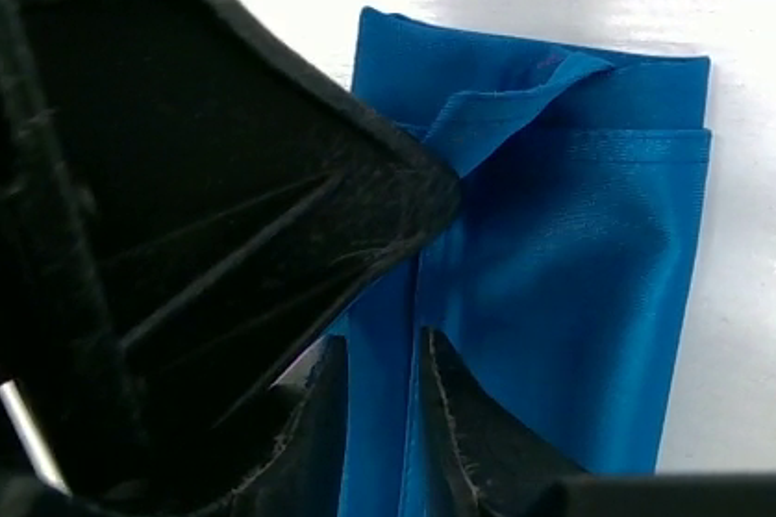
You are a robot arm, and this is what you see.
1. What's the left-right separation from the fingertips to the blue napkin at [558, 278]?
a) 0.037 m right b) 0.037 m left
a
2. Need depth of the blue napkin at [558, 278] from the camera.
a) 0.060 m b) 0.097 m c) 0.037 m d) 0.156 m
d
